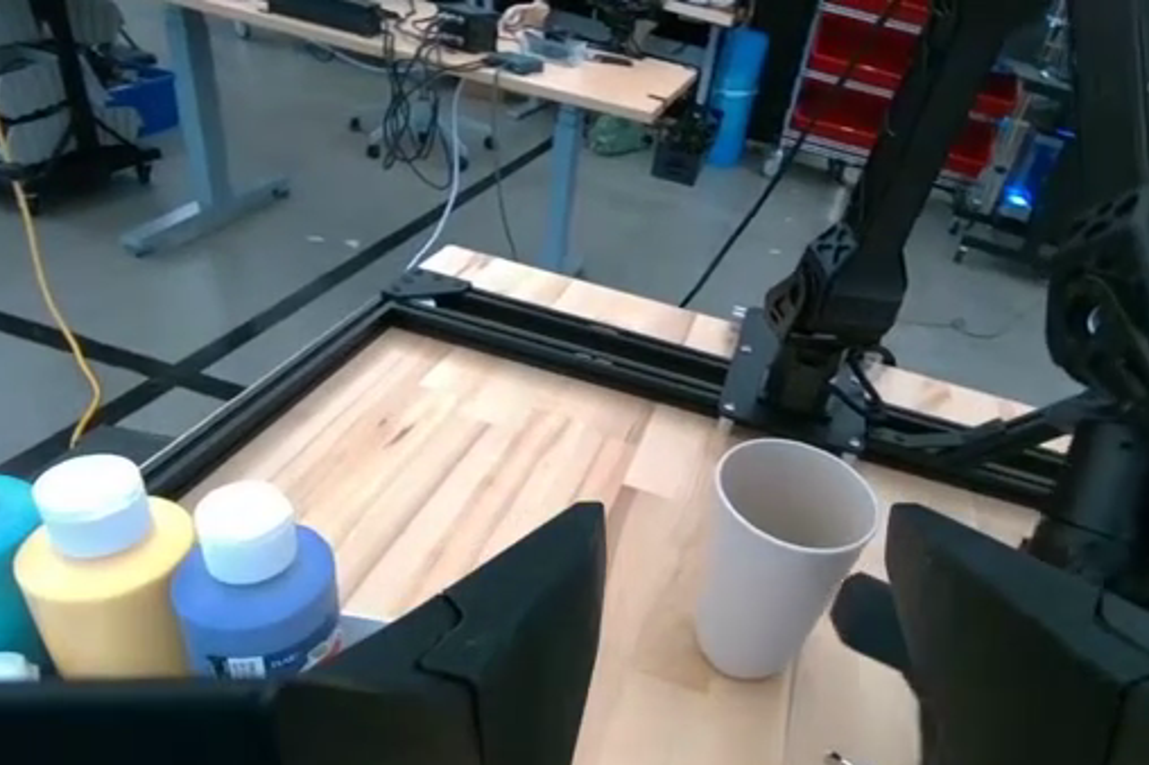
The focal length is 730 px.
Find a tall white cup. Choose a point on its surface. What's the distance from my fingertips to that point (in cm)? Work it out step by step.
Where the fingertips would meet: pixel (752, 542), depth: about 11.0 cm
Tall white cup: pixel (797, 508), depth: about 41.0 cm
Forward = object depth - fingertip depth = 41.0 - 11.0 = 30.0 cm
Right of the fingertips: about 5.3 cm
Down from the fingertips: about 3.4 cm
Distance = sqrt(forward^2 + right^2 + down^2) = sqrt(30.0^2 + 5.3^2 + 3.4^2) = 30.7 cm
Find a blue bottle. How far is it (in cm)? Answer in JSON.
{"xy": [254, 580], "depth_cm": 23.5}
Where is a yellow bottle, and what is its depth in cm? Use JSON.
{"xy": [98, 557], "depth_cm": 23.4}
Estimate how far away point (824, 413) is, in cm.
61.8
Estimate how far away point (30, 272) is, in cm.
200.0
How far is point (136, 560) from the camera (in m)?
0.24
